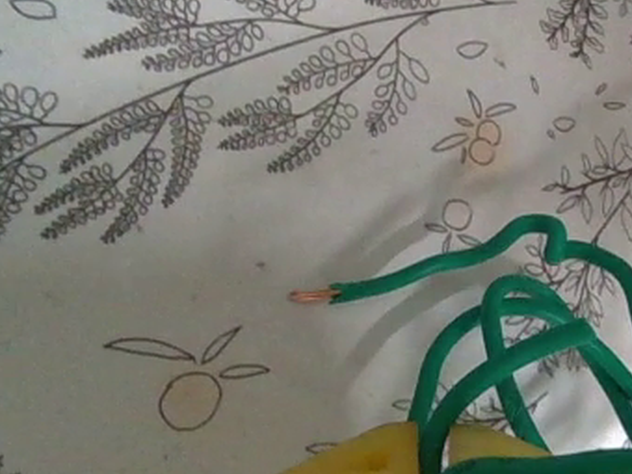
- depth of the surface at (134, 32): 0.108 meters
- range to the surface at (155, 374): 0.105 meters
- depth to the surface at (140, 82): 0.107 meters
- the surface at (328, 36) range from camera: 0.118 meters
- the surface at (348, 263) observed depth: 0.116 meters
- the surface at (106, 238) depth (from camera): 0.104 meters
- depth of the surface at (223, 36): 0.112 meters
